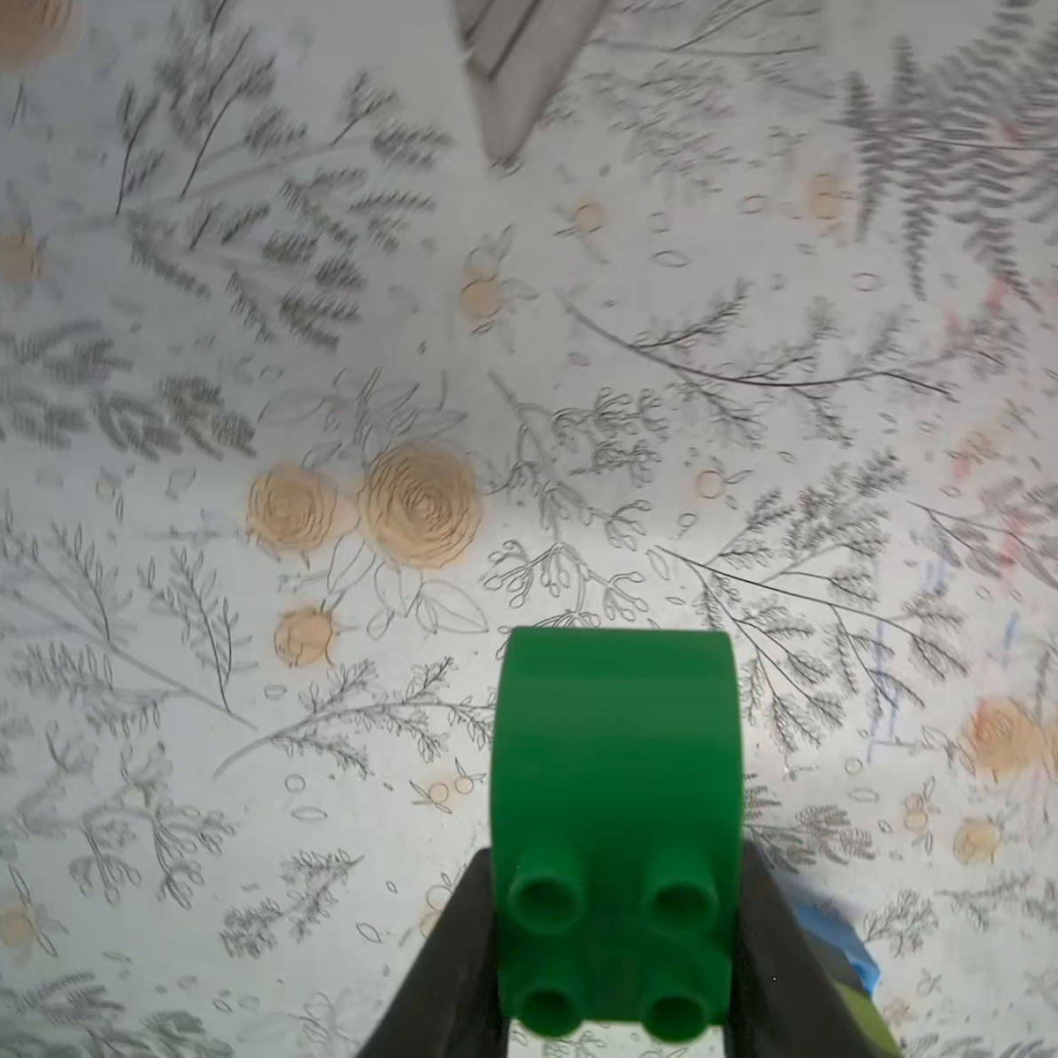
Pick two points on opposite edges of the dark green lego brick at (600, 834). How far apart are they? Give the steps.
Physical span: about 3.0 cm
Edges: (492, 832), (739, 837)
Span in the image = sqrt((739 - 492)^2 + (837 - 832)^2) = 247 px
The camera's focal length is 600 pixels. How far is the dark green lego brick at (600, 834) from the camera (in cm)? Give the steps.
Distance = focal length * physical span / span in the image = 600 * 3.0 / 247 = 7.3 cm
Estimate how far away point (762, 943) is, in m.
0.071
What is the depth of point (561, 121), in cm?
18.7
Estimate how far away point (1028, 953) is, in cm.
23.0
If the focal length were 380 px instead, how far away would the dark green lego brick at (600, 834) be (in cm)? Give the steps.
Distance = focal length * physical span / span in the image = 380 * 3.0 / 247 = 4.6 cm
